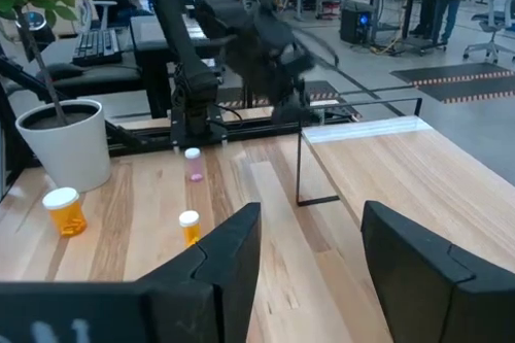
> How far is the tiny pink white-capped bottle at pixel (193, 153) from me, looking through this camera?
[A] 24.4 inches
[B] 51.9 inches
[A] 24.4 inches
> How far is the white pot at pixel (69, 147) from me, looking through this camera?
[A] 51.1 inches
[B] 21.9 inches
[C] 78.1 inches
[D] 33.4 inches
[B] 21.9 inches
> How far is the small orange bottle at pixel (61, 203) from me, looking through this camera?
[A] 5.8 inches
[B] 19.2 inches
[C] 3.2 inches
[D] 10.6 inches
[B] 19.2 inches
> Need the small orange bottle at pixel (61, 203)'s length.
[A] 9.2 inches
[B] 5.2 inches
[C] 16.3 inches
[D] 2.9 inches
[D] 2.9 inches
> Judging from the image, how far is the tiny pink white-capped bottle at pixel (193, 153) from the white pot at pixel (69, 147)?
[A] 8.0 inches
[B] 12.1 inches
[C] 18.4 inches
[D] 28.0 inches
[A] 8.0 inches
